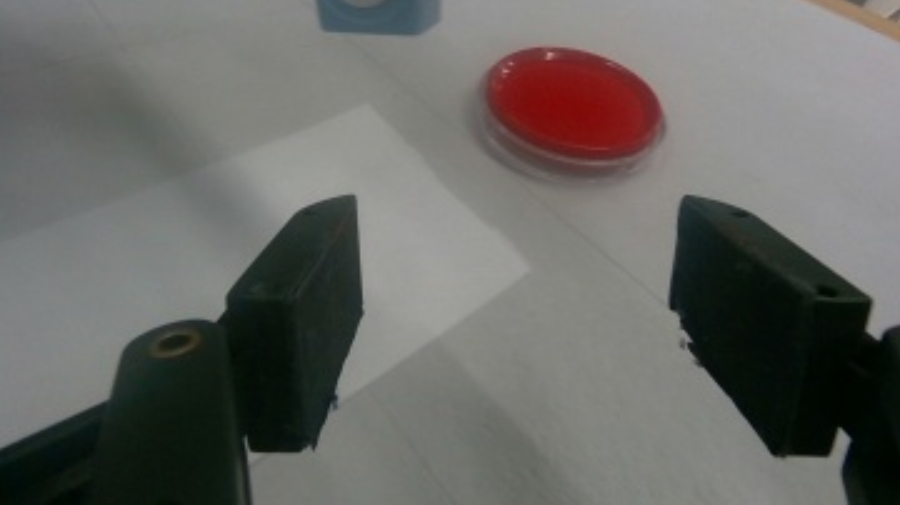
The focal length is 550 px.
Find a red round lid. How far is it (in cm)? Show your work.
Pixel: (571, 101)
Edge pixels: (488, 89), (661, 118)
Size in the image = √((661 − 488)² + (118 − 89)²) = 175 px
Real size ≈ 7.2 cm
Distance from the camera = focal length × real size / size in the image = 550 × 7.2 / 175 = 22.6 cm
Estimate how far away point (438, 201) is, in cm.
19.7
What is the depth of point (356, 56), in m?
0.26
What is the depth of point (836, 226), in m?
0.21
